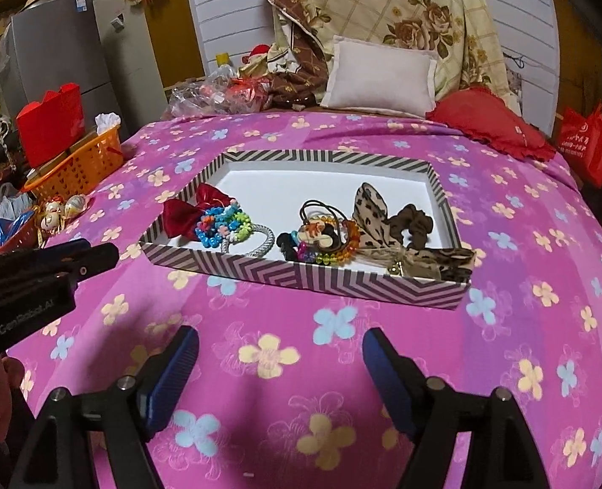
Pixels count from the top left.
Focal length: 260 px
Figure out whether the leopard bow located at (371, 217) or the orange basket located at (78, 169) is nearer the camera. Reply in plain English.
Of the orange basket located at (78, 169) and the leopard bow located at (371, 217), nearest the camera position is the leopard bow.
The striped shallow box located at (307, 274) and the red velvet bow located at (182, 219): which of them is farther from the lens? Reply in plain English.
Comparing the red velvet bow located at (182, 219) and the striped shallow box located at (307, 274), the more distant object is the red velvet bow.
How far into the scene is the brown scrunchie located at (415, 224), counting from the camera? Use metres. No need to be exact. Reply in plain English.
The brown scrunchie located at (415, 224) sits 0.24 metres from the camera.
